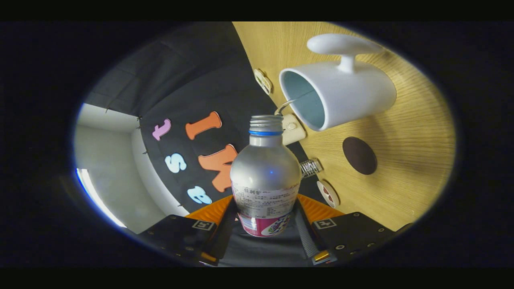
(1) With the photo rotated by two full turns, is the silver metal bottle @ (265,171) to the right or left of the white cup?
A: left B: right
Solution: A
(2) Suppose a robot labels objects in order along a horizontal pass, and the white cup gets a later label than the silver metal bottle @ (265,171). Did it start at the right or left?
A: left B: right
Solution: A
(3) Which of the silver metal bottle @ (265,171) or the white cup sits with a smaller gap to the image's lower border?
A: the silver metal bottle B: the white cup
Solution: A
